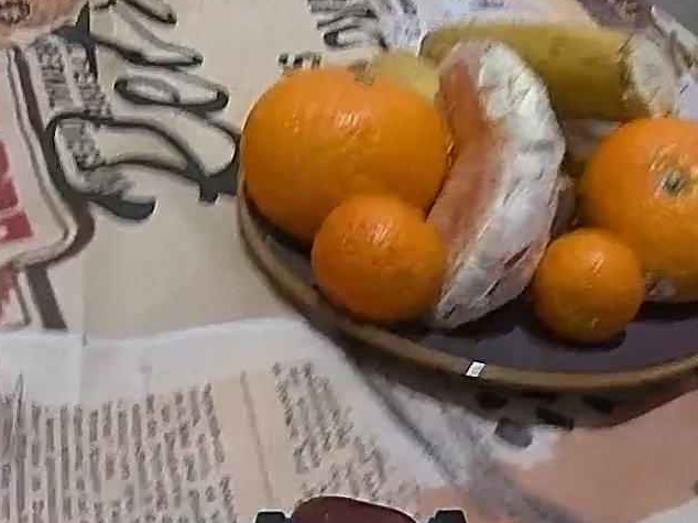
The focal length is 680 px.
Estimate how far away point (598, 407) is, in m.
0.190
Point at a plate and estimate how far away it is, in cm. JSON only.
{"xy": [519, 364], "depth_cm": 18.6}
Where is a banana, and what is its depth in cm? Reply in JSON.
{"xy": [598, 72], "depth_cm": 21.0}
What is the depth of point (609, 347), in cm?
19.7
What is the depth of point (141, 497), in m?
0.153
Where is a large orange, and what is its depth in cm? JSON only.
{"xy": [323, 137], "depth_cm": 18.7}
